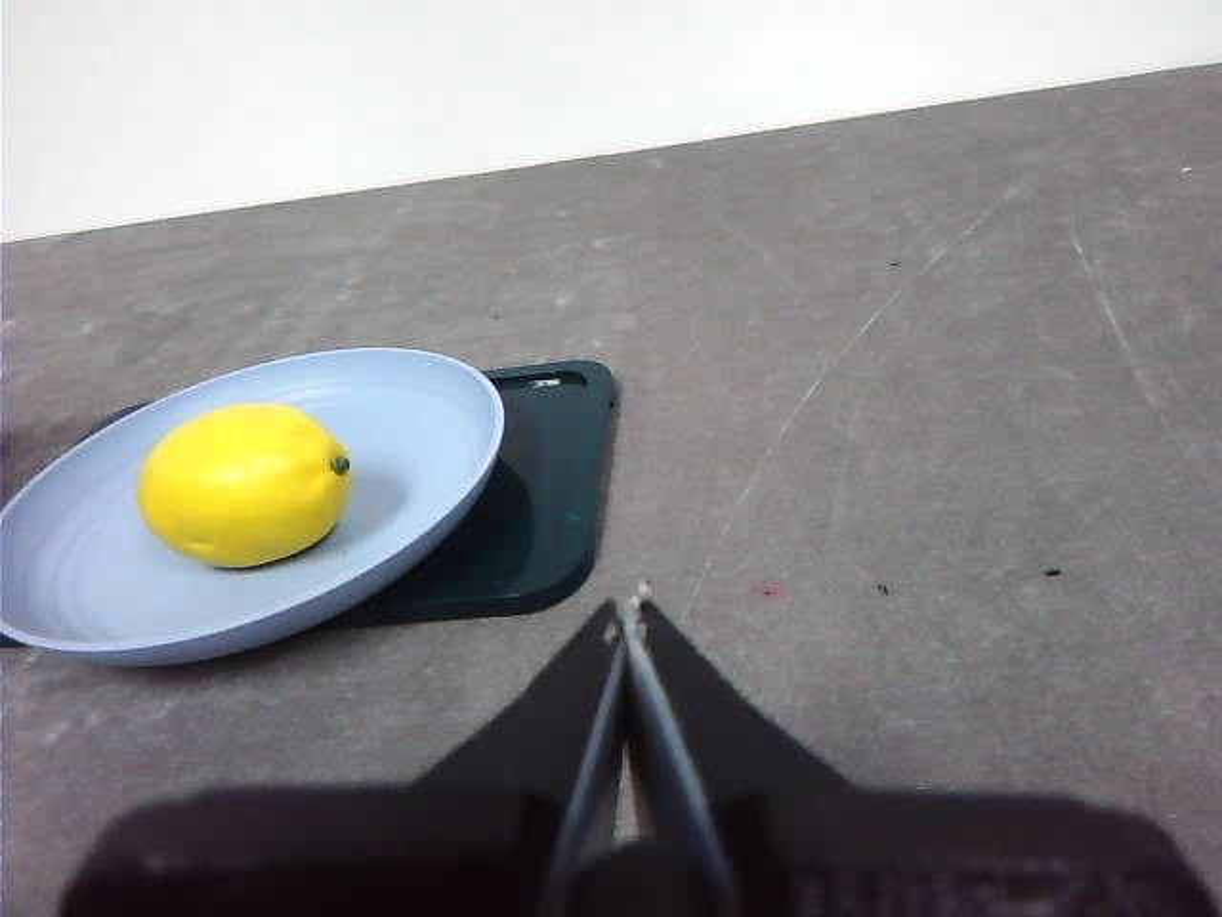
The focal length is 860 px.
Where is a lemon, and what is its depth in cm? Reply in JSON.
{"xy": [243, 486], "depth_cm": 29.9}
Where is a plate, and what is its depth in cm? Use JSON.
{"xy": [90, 583], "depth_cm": 32.7}
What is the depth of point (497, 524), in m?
0.333
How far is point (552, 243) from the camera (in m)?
0.578
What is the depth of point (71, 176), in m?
0.755
